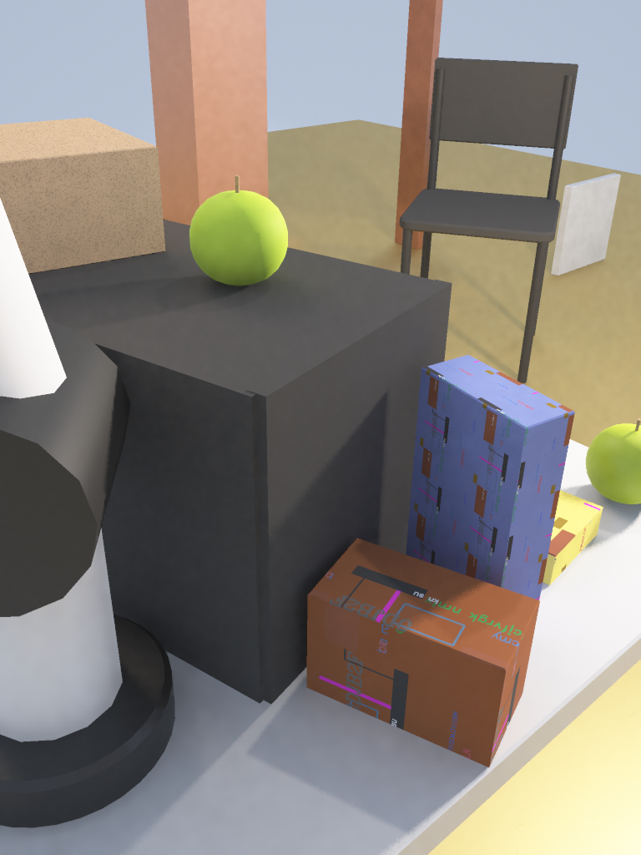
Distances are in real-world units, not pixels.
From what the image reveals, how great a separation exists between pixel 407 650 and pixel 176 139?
142.31 inches

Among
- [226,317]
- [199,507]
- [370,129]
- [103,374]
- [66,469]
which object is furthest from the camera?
[370,129]

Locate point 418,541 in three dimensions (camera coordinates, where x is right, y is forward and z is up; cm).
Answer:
(6.8, 57.7, -7.9)

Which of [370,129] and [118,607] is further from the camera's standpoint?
[370,129]

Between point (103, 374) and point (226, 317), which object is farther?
point (226, 317)

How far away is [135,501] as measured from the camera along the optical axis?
19.43 inches

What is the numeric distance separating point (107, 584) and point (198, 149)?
3474mm

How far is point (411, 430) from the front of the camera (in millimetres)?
564

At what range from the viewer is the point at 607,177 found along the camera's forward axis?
10.980 ft

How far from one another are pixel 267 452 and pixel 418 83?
10.782ft

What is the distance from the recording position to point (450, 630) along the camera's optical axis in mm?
455

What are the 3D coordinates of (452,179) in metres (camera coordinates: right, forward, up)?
(0.775, 4.866, 1.454)

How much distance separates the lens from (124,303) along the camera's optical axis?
50.9 cm

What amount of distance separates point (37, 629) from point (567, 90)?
97.22 inches

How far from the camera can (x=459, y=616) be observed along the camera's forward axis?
465 mm

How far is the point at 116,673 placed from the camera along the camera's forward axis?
461 mm

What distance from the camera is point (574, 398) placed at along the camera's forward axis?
2422mm

